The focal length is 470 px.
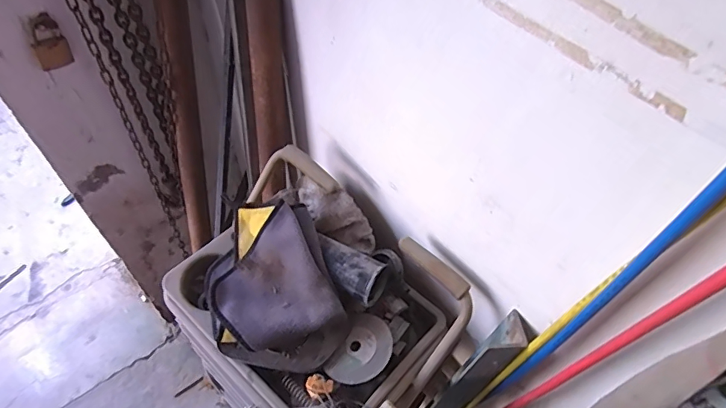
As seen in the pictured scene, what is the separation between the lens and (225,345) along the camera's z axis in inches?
25.14

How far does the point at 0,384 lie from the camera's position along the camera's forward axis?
129.5 centimetres

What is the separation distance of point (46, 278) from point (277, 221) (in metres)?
1.264

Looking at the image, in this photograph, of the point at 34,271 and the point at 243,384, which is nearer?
the point at 243,384

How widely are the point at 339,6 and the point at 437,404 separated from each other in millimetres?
597

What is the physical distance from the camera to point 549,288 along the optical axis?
0.524 m

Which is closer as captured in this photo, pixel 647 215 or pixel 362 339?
pixel 647 215

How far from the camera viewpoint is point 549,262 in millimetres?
502

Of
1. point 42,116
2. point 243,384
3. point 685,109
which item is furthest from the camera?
point 42,116

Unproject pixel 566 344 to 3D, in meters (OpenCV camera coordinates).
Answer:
(0.237, 0.164, 0.545)

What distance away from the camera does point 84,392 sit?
1.291 metres

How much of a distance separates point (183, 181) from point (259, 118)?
274mm

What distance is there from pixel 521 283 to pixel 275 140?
46.8 centimetres

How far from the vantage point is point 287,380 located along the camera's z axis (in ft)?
2.085

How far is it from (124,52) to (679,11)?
0.729 metres

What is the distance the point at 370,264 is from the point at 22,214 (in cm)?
168.1

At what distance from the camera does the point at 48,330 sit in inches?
55.12

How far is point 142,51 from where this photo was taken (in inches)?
29.20

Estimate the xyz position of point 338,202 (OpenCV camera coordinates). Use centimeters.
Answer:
(-4.0, -0.2, 73.5)

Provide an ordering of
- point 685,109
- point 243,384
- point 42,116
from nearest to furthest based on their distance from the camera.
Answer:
point 685,109 < point 243,384 < point 42,116

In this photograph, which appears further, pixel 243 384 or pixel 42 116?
pixel 42 116

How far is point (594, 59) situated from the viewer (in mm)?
347

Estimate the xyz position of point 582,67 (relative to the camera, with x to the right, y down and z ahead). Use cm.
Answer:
(16.7, -10.4, 35.7)
